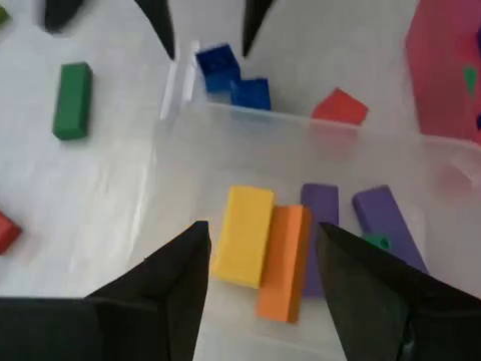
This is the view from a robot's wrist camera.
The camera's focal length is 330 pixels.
For the green bar near <72, 98> to be centred across the width of the image, it must move to the right.
Which way the green bar near <72, 98> moves to reach the yellow bar near <242, 236>, left or right in the image: right.
direction to move the green bar near <72, 98> to reach the orange bar near <283, 263>, left or right: right
Looking at the image, the green bar near <72, 98> is positioned relative to the yellow bar near <242, 236> in this vertical direction: up.
the on-screen vertical direction for getting the orange bar near <283, 263> to the green bar near <72, 98> is up
